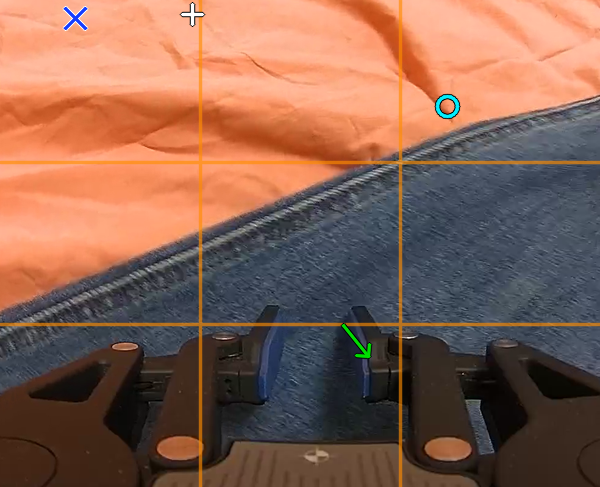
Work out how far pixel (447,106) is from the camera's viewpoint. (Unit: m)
0.201 meters

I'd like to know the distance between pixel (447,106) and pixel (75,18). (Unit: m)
0.223 meters

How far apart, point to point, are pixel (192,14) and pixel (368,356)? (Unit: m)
0.214 meters

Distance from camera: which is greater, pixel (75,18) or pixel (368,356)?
pixel (75,18)

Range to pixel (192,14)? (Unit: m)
0.230 meters

